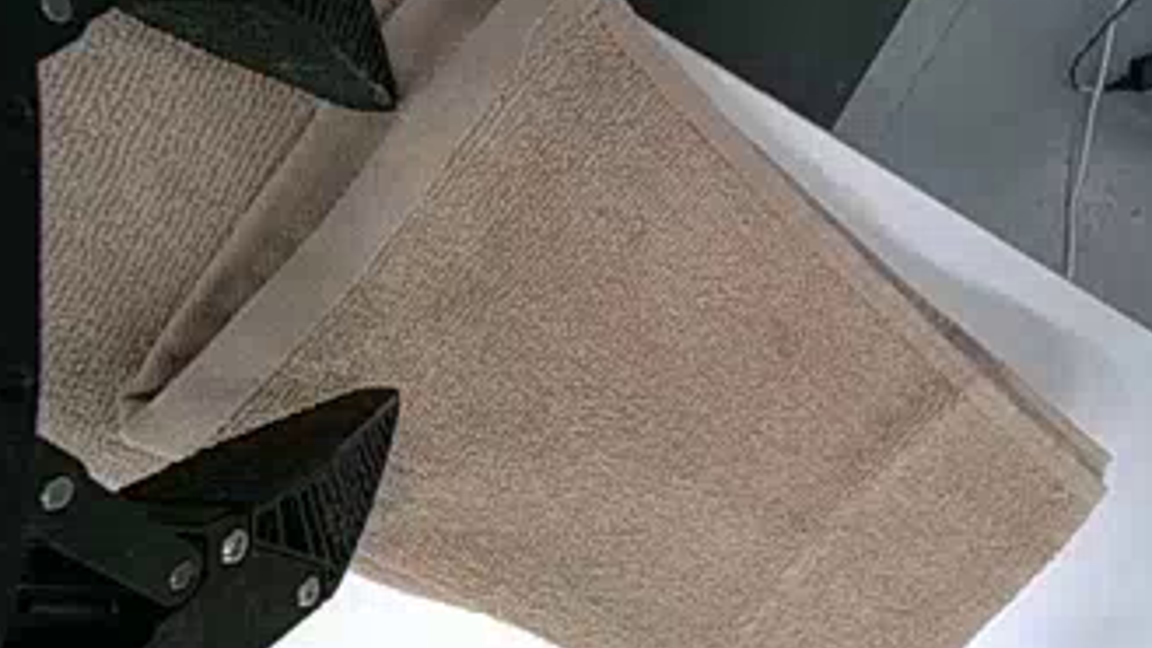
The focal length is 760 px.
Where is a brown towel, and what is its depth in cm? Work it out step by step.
Location: (723, 474)
Opposite edges: (467, 604), (825, 224)
Apparent span = sqrt((825 - 467)^2 + (604 - 224)^2) = 522 px
Actual span ≈ 16.3 cm
Distance = focal length * actual span / apparent span = 760 * 16.3 / 522 = 23.7 cm
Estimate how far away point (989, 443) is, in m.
0.285
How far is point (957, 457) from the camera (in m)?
0.284
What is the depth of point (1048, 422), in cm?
28.4
